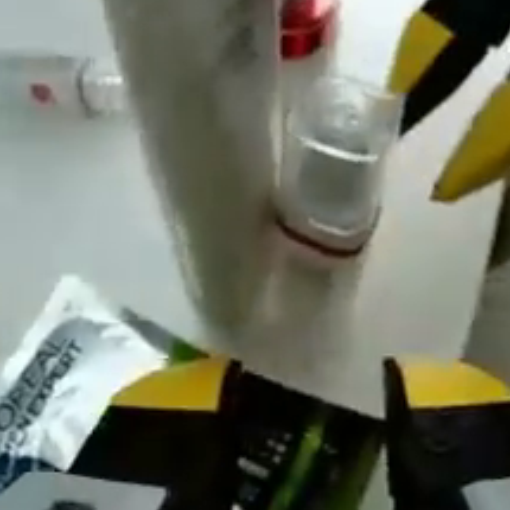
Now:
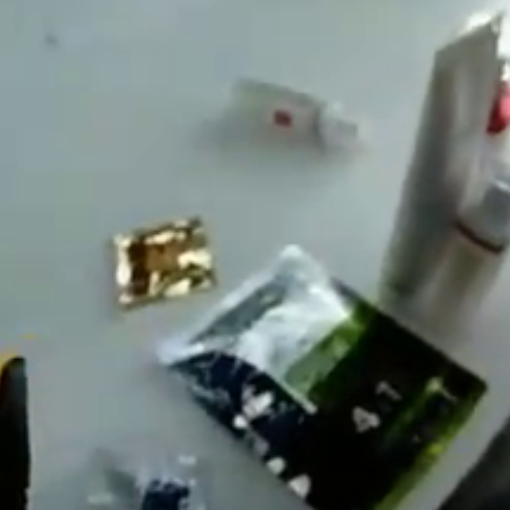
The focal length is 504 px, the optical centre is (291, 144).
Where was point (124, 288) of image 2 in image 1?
out of view
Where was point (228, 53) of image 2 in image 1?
out of view
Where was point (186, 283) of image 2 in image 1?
out of view
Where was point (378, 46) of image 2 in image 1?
out of view
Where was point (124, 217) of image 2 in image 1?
out of view
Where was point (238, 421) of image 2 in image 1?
out of view
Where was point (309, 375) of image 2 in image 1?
hidden
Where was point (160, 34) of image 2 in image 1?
out of view
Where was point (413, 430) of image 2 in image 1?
out of view
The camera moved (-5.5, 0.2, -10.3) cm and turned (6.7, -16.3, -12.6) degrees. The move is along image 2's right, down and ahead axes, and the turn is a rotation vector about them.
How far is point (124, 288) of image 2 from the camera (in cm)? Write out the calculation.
In image 1: out of view, so can't triangulate
Estimated depth ≈ 30.5 cm
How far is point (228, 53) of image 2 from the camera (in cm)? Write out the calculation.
In image 1: out of view, so can't triangulate
Estimated depth ≈ 53.3 cm
